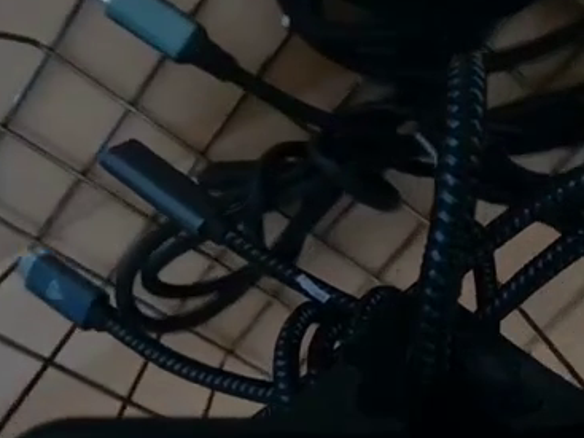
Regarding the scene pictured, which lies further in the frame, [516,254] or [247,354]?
[247,354]

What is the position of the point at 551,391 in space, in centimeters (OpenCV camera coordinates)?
(3.2, 2.2, 6.0)

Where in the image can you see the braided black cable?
(436, 335)

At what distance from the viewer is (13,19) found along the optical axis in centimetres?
16.8

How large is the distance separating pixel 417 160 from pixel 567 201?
62mm

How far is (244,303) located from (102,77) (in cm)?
9.2

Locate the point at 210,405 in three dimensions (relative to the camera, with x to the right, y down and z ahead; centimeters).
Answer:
(-3.3, 7.9, 22.5)

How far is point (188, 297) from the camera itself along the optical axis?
0.185 meters

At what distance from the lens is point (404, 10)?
14.3 cm

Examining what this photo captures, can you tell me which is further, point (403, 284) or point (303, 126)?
point (403, 284)

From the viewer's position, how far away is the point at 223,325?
0.208 metres

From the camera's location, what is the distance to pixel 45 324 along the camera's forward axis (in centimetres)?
21.0

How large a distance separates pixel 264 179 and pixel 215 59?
0.038 m

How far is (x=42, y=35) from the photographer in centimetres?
17.0

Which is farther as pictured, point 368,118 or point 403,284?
point 403,284

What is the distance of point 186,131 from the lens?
0.178m

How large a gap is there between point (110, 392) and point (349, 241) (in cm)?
11.7

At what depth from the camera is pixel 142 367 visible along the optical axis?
0.216 meters
